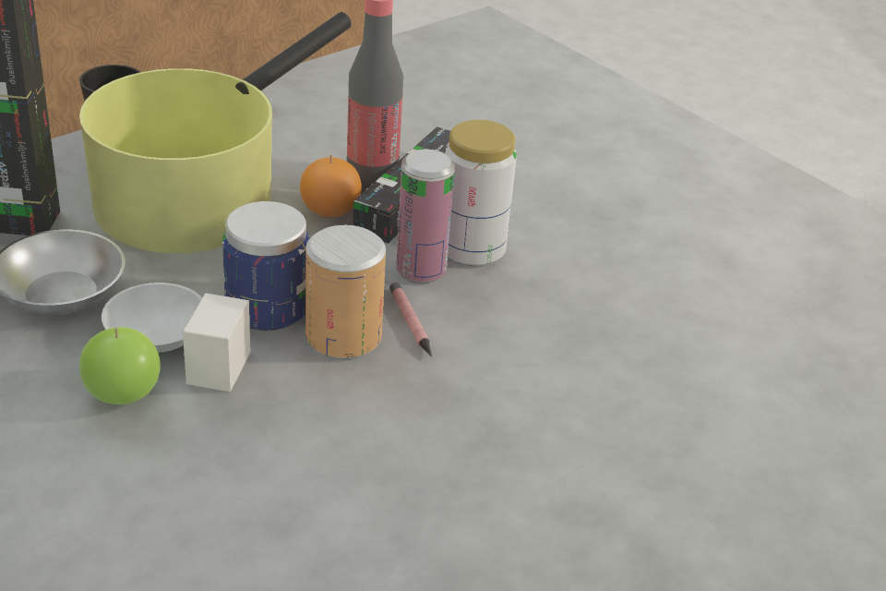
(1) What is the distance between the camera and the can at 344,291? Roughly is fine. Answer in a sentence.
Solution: Looking through the camera, the can at 344,291 is about 1.2 m away.
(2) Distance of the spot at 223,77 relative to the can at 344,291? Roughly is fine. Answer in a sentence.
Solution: The 3D distance between the can at 344,291 and the spot at 223,77 comes to 0.4 m.
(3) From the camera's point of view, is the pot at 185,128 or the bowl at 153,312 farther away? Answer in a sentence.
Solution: In this photo, of the bowl at 153,312 and the pot at 185,128, the more distant one is the pot.
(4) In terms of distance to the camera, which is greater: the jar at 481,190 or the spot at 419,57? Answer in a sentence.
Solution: Between the jar at 481,190 and the spot at 419,57, the more distant from the lens is the spot at 419,57.
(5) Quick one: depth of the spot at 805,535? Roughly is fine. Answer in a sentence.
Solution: From the lens, the spot at 805,535 is about 1.1 m away.
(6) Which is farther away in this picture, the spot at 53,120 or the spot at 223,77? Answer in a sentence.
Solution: Measured from the camera, the farther of the spot at 53,120 and the spot at 223,77 is the spot at 53,120.
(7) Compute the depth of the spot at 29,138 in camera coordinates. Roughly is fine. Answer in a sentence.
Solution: Along the camera's viewing axis, the spot at 29,138 is 1.3 m out.
